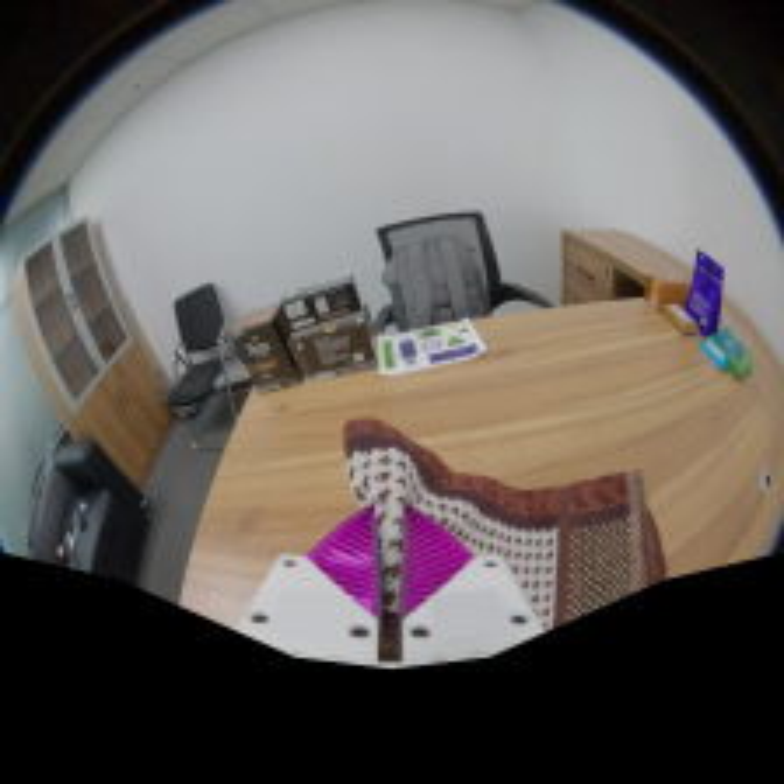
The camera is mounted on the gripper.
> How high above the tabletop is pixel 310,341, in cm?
9 cm
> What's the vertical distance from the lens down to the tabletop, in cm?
31 cm
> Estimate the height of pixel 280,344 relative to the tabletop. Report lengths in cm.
10 cm
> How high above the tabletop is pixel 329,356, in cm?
5 cm
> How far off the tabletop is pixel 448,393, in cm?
0 cm
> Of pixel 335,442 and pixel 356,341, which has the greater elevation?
pixel 356,341
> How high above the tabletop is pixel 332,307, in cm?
13 cm
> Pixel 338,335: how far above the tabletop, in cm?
8 cm
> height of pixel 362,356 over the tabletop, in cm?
3 cm
